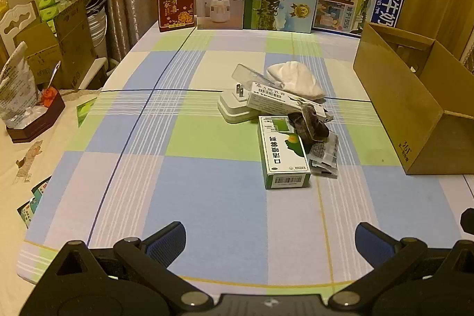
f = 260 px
Find the distance between the white cloth at <294, 77> and the camera.
(A) 9.1 inches
(B) 18.0 inches
(B)
For a two-finger grasp, how wide is the green-and-white medicine box at <286, 167>?
(A) 1.1 inches
(B) 4.8 inches
(C) 10.0 inches
(D) 2.3 inches
(D)
Estimate the distance between the camera and the green-and-white medicine box at <286, 167>.
(A) 26.6 inches
(B) 55.4 inches
(C) 115.1 inches
(D) 12.8 inches
(D)
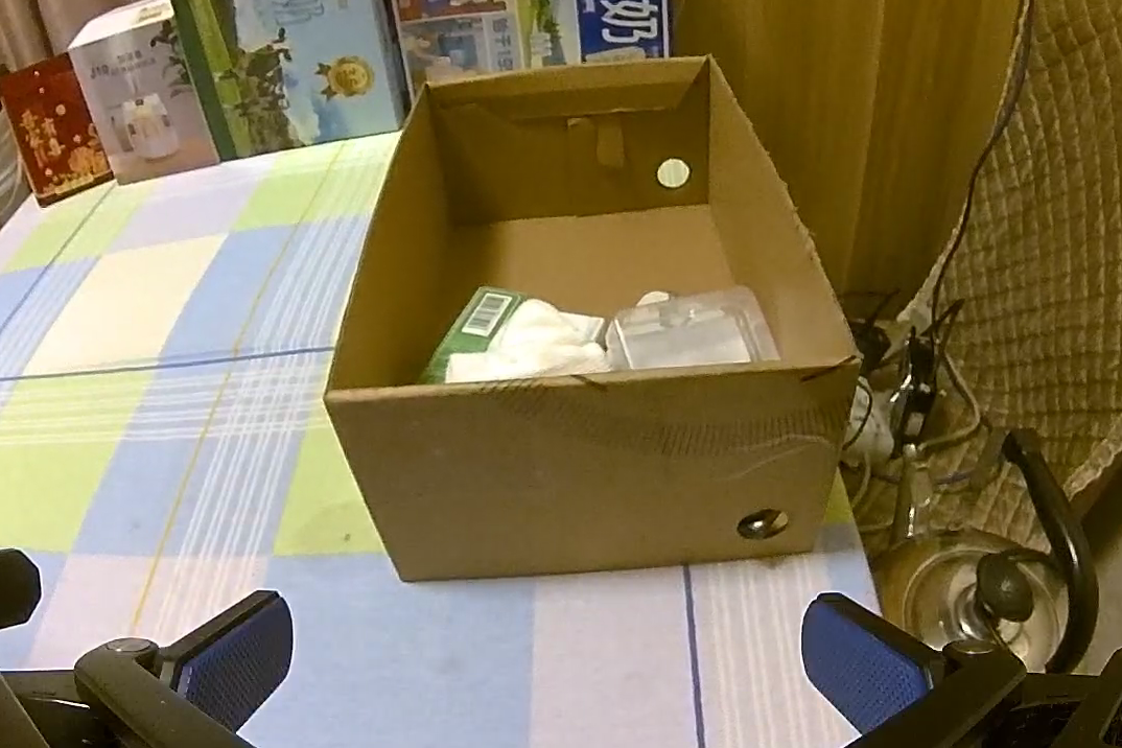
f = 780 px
Find the distance between the cardboard box at <523, 181> and the camera.
(A) 5.1 inches
(B) 49.6 inches
(C) 23.3 inches
(D) 10.9 inches
(C)
For a two-finger grasp, how wide is the cardboard box at <523, 181>?
(A) 8.7 inches
(B) 12.8 inches
(C) 5.8 inches
(A)
Estimate the distance between the camera and the green packet.
(A) 17.7 inches
(B) 11.3 inches
(A)
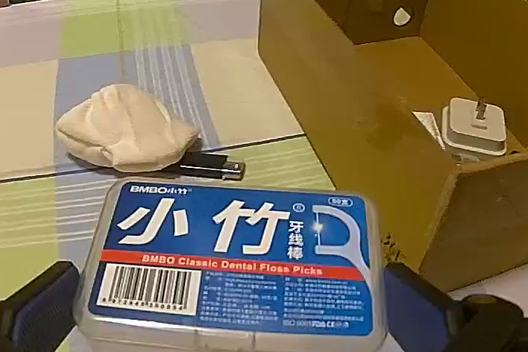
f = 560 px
Find the distance between the cloth at <123, 128> and the camera.
(A) 9.0 inches
(B) 17.4 inches
(C) 33.7 inches
(B)
For a two-finger grasp, how wide is the cloth at <123, 128>?
(A) 2.5 inches
(B) 3.5 inches
(B)
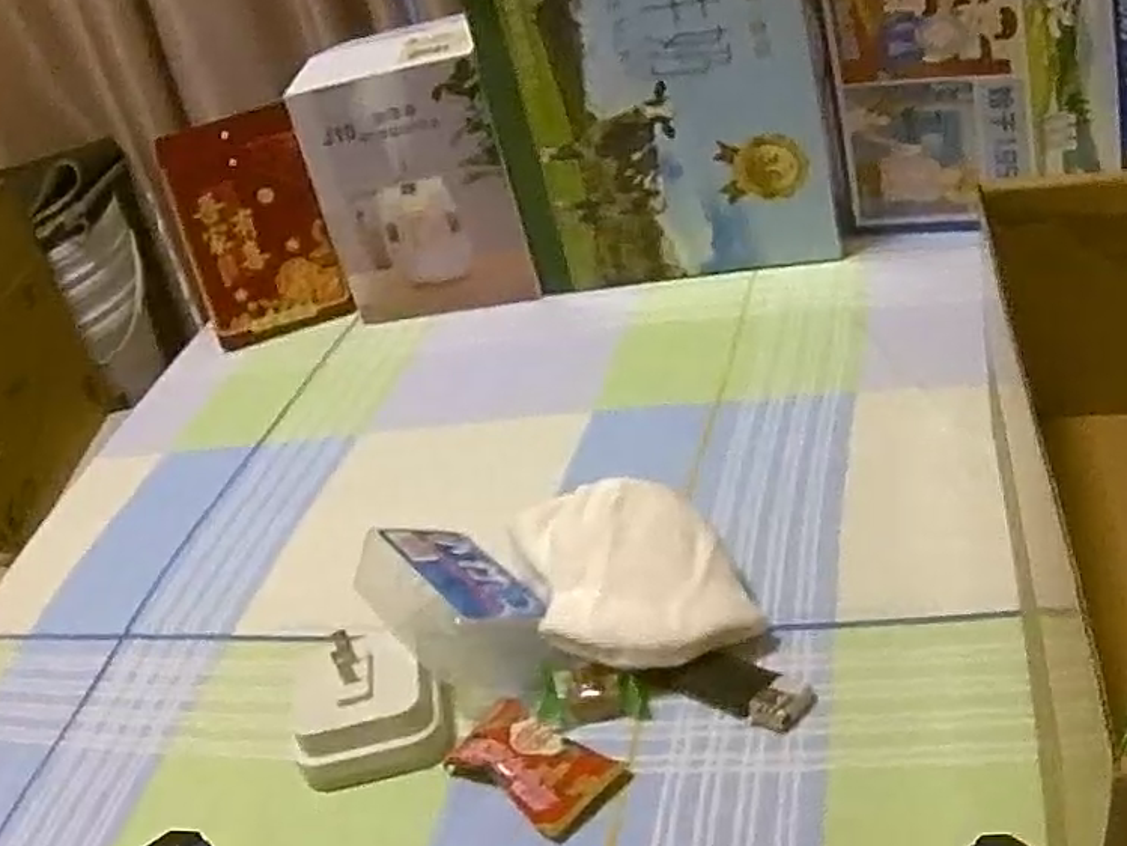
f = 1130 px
Find the distance between the white cloth at <637, 574> and the camera.
(A) 27.6 inches
(B) 11.6 inches
(C) 7.5 inches
(D) 17.9 inches
(D)
For a two-finger grasp, how wide is the white cloth at <637, 574>?
(A) 1.9 inches
(B) 3.0 inches
(B)
